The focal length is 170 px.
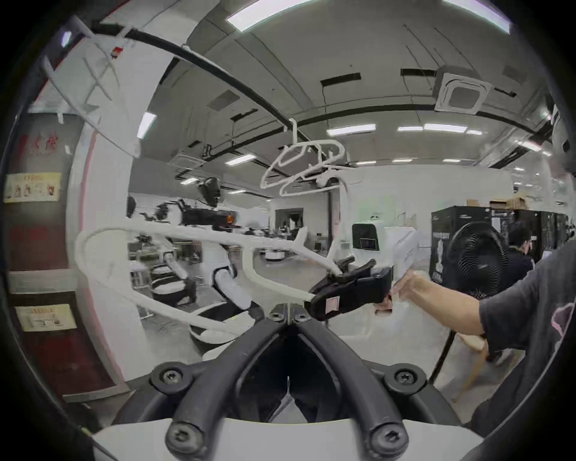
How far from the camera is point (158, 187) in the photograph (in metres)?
5.171

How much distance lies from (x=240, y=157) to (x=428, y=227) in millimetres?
5910

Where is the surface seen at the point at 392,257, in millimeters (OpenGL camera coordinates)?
(130, -33, -187)

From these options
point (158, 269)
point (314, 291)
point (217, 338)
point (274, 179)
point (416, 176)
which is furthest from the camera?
point (274, 179)

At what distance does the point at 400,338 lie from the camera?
1.370 metres

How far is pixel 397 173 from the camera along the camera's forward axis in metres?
3.803

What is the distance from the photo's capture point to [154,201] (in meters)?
5.097

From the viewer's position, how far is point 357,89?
9.853 ft

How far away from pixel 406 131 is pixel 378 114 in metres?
1.113

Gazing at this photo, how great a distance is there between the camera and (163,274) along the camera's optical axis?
2698 millimetres

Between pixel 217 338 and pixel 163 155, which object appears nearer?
pixel 217 338

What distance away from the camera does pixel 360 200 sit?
405.6 centimetres

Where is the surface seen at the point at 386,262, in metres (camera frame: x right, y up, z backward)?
(0.122, -0.039, -0.188)

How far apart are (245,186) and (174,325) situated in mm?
6689

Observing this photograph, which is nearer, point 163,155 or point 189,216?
point 189,216

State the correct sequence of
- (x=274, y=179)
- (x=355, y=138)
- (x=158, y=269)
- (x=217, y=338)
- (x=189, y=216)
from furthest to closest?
(x=274, y=179)
(x=355, y=138)
(x=158, y=269)
(x=217, y=338)
(x=189, y=216)

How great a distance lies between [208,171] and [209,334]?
6.656 m

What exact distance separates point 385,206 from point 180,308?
4.585m

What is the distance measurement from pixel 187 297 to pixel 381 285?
8.904 feet

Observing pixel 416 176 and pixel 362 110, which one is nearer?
pixel 362 110

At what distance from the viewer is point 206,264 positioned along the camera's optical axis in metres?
1.285

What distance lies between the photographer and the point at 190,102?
312.9cm

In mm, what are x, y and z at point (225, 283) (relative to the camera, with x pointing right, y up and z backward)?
(-520, -429, -1312)
